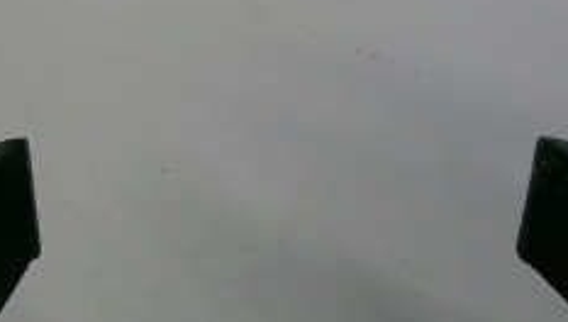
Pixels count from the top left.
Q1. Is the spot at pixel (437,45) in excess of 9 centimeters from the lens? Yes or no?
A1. Yes.

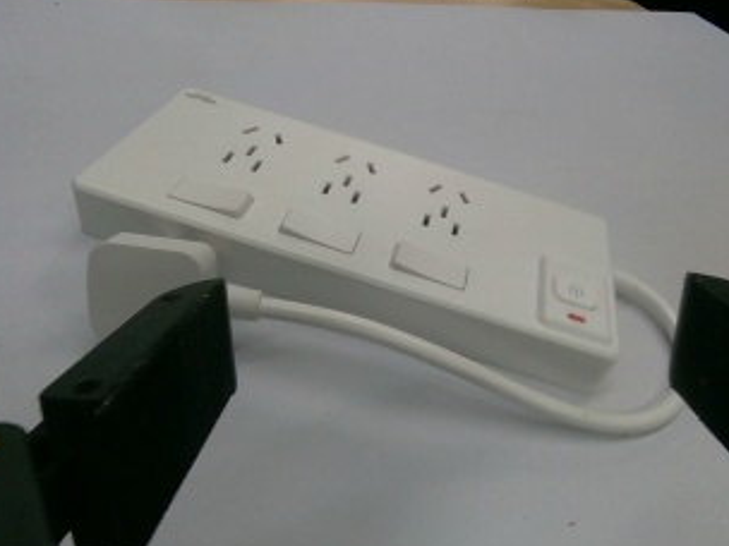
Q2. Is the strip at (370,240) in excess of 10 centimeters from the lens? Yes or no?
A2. Yes.

